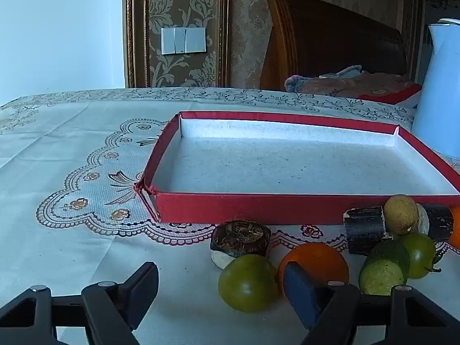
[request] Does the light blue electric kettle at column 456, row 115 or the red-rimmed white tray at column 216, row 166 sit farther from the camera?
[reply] light blue electric kettle
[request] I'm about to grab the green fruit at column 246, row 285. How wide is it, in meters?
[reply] 0.032
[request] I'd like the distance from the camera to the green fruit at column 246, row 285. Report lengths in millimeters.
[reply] 164
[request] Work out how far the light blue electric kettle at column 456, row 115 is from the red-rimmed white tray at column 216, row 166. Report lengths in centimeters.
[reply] 40.7
